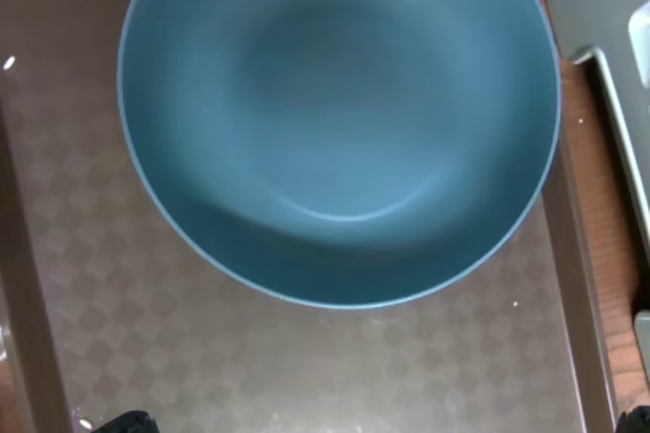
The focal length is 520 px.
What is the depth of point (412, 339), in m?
0.289
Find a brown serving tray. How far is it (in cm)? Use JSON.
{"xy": [404, 421], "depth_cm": 28.8}
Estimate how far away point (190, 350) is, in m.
0.272
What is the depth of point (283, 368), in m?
0.279
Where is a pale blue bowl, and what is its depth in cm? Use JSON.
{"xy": [340, 87], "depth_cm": 28.3}
